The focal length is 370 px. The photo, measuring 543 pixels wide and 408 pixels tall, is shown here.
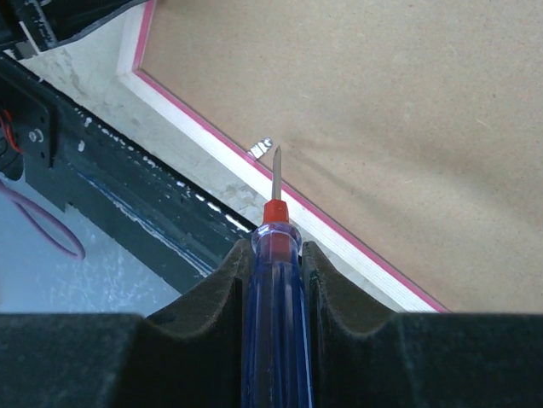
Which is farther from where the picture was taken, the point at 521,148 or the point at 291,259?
the point at 521,148

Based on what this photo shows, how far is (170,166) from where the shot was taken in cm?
30.7

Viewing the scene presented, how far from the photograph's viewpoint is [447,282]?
21.2cm

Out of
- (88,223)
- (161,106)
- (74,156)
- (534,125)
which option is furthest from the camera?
(88,223)

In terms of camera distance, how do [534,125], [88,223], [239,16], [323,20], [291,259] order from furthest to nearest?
1. [88,223]
2. [239,16]
3. [323,20]
4. [534,125]
5. [291,259]

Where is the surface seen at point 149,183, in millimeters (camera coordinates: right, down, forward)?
(-105, -17, 323)

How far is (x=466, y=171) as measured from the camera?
0.185 meters

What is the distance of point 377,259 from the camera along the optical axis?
0.228 metres

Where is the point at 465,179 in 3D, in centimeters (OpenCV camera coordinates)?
(10.0, -1.2, 18.6)

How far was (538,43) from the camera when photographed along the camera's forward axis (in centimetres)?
15.2

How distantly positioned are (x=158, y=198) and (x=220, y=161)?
9.7 cm

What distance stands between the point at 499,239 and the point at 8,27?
0.861ft

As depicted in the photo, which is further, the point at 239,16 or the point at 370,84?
the point at 239,16

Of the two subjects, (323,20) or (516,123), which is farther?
(323,20)

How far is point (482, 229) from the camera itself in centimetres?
19.1

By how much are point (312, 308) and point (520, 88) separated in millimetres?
139

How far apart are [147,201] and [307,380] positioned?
0.882 ft

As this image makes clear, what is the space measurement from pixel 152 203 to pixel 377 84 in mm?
221

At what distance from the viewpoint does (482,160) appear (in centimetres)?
17.9

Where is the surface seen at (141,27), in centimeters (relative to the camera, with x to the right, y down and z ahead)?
(-8.7, -11.8, 25.2)

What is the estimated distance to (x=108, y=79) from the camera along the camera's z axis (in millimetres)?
305

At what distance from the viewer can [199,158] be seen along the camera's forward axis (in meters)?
0.287

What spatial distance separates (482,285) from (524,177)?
0.065 metres
